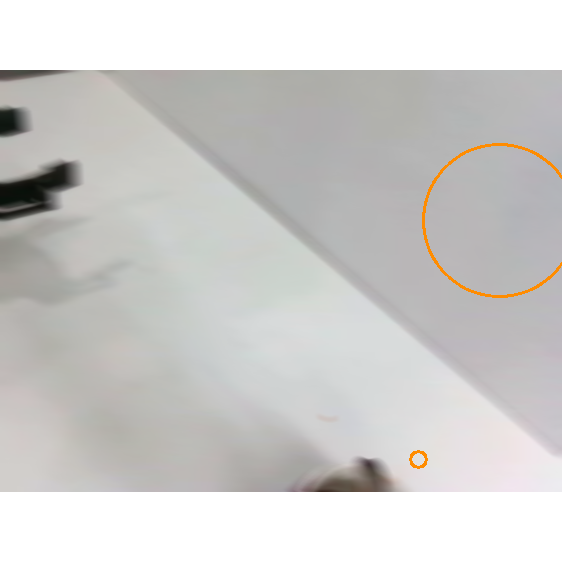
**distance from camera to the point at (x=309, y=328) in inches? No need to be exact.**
20 inches

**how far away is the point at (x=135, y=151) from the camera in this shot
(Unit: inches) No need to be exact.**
24 inches

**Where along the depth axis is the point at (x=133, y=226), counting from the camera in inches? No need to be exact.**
21 inches

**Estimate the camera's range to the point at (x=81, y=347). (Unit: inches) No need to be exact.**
17 inches

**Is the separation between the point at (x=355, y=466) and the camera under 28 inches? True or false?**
true

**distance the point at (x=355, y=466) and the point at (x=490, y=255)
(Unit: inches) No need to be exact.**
8 inches

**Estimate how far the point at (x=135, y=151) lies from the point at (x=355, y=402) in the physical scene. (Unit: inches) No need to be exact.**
15 inches

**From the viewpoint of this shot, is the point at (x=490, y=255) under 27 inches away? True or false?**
true

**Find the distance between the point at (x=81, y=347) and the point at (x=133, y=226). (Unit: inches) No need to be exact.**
6 inches

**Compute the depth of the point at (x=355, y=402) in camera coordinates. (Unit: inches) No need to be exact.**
18 inches

